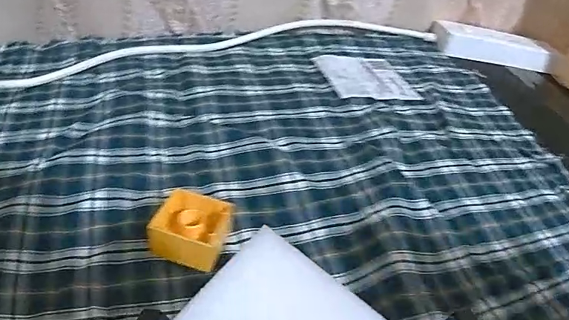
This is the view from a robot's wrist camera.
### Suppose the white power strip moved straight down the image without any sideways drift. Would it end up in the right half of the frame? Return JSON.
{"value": "yes"}

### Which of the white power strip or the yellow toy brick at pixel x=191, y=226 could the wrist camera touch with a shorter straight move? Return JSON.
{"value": "the yellow toy brick"}

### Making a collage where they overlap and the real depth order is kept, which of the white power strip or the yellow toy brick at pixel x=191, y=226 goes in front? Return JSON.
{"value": "the yellow toy brick"}

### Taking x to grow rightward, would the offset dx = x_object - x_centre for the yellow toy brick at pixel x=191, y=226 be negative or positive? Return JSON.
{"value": "negative"}

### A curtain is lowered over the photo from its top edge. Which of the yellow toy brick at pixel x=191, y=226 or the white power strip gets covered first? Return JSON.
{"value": "the white power strip"}

